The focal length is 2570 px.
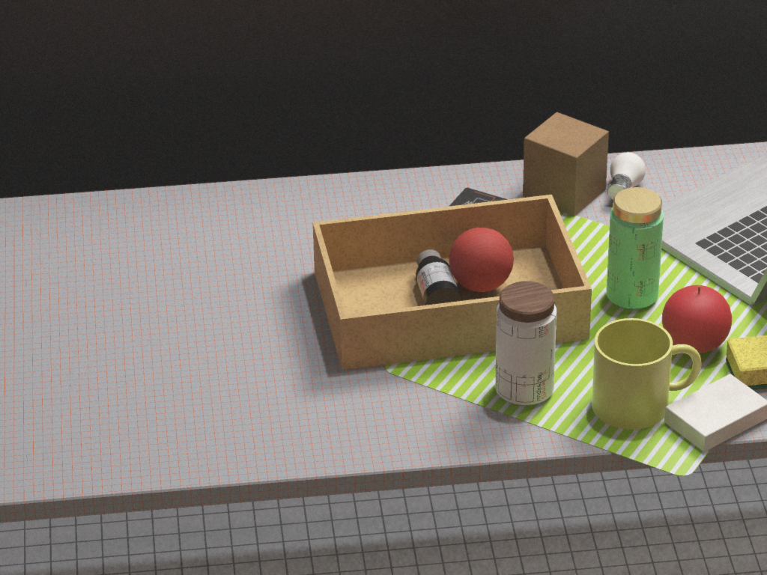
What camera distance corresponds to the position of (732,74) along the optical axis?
355.9 centimetres

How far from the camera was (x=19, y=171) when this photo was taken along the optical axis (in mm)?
3519

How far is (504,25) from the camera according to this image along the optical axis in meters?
3.47

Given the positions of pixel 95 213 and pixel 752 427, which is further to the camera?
pixel 95 213

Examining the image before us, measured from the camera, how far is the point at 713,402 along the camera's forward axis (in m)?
2.93

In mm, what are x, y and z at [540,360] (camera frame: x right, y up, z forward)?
(179, -83, 2921)

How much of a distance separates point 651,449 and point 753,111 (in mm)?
850

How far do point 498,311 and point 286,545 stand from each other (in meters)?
0.98

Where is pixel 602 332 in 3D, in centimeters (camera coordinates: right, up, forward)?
(25.0, -5.1, 292.9)

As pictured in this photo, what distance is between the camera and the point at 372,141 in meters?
3.56

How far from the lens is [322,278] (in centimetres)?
310.5

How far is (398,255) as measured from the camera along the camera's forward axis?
10.433 feet

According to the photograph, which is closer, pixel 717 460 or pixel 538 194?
pixel 717 460

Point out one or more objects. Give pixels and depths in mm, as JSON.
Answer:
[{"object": "mug", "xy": [636, 373], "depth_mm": 2879}, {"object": "bulb", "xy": [625, 173], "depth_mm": 3284}]

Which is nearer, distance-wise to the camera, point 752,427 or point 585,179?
point 752,427

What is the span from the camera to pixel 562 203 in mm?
3269

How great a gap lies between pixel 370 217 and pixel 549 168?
0.26 meters

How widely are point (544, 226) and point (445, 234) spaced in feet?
0.42
